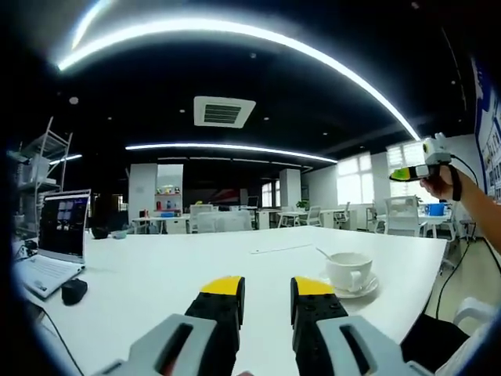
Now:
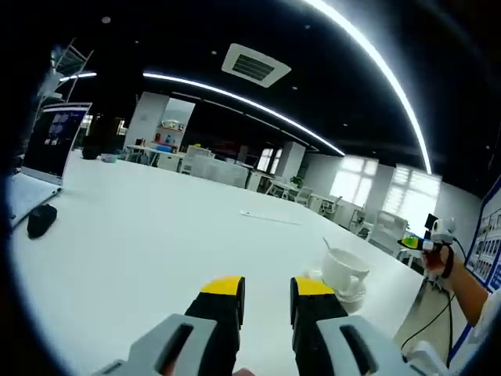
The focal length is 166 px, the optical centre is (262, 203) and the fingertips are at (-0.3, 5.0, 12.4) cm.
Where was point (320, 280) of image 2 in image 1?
[328, 285]
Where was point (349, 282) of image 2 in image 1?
[351, 279]
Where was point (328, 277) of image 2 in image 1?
[335, 281]
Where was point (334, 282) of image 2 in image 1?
[340, 283]
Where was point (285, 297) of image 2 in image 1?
[286, 301]
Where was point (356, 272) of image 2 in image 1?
[357, 267]
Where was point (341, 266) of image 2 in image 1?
[341, 267]
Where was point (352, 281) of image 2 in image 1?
[354, 277]
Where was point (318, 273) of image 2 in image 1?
[327, 281]
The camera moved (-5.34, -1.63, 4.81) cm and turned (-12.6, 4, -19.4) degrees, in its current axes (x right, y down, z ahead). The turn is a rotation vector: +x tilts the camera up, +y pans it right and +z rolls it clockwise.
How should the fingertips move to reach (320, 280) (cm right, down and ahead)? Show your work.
In image 1: (328, 285)
Lens distortion: too large to triangulate
Depth by eye ~ 30.1 cm
Right of the camera ~ 11.9 cm
Down from the camera ~ 15.9 cm
Offset = (right, down, depth) - fingertips = (11.9, 15.9, 30.1) - (-0.3, 5.0, 12.4) = (12.2, 10.9, 17.7) cm
Would the fingertips close on that exact spot? no
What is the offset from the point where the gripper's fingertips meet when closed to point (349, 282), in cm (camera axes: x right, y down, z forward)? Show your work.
In image 1: (351, 279)
Lens distortion: too large to triangulate
Depth by eye ~ 24.0 cm
Right of the camera ~ 15.4 cm
Down from the camera ~ 14.0 cm
Offset = (right, down, depth) - fingertips = (15.4, 14.0, 24.0) - (-0.3, 5.0, 12.4) = (15.7, 9.0, 11.6) cm
Would the fingertips close on that exact spot? no
